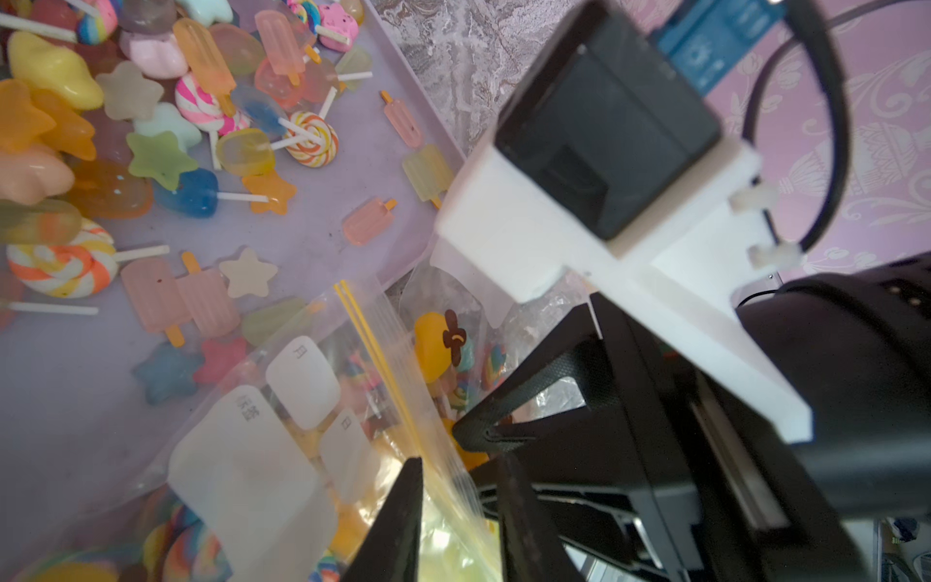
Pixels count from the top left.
What's the approach-axis offset to the lilac tray at pixel 82,431 from the fingertips?
A. 20 mm B. 41 mm
Answer: A.
How far should the hand move laterally to line up with the lilac tray at pixel 82,431?
A. right 136 mm B. left 136 mm
Answer: B.
